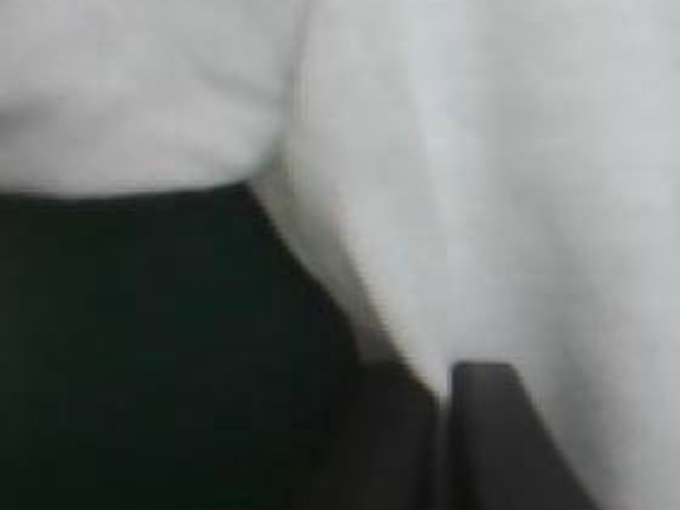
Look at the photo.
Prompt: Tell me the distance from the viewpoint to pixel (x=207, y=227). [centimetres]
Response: 13.1 cm

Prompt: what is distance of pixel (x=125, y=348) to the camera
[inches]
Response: 5.2 in

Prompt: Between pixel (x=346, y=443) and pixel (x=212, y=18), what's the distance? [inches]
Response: 1.9 in

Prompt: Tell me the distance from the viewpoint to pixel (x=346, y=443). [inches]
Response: 4.0 in

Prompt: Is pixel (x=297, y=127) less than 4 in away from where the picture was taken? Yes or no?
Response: no

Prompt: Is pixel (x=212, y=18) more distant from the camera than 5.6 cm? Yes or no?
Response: yes

